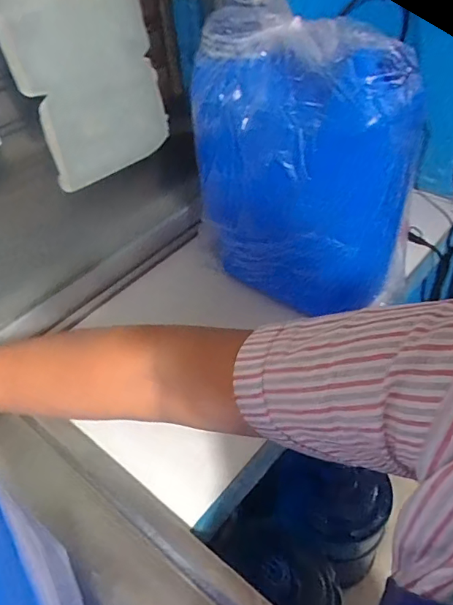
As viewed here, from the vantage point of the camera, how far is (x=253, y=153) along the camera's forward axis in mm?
680

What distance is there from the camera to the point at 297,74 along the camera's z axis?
0.600 metres

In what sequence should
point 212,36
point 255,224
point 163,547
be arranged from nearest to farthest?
1. point 163,547
2. point 212,36
3. point 255,224

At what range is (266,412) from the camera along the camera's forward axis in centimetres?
30.9

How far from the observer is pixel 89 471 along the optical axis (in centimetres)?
62.7

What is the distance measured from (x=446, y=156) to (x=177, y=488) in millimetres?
778

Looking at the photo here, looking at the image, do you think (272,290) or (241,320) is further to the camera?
(241,320)

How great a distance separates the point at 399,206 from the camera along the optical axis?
27.80 inches

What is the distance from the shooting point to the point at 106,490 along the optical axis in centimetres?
61.1

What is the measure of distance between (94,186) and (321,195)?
1.585 ft

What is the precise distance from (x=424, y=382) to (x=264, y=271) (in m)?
0.574

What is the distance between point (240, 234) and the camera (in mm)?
789

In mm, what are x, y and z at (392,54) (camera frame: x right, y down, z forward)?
(194, -290, 566)

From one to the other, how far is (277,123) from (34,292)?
671mm

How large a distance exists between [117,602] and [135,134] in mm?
722

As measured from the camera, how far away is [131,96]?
2.643 ft

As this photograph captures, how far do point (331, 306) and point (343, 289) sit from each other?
0.135 feet

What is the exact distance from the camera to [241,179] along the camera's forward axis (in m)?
0.727

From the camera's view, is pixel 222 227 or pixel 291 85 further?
pixel 222 227

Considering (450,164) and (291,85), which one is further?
(450,164)

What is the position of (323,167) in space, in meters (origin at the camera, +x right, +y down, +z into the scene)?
(0.127, -0.178, 0.636)

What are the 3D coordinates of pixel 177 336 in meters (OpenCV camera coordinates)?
(-0.038, 0.027, 0.376)

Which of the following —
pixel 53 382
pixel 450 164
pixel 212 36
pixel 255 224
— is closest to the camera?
pixel 53 382
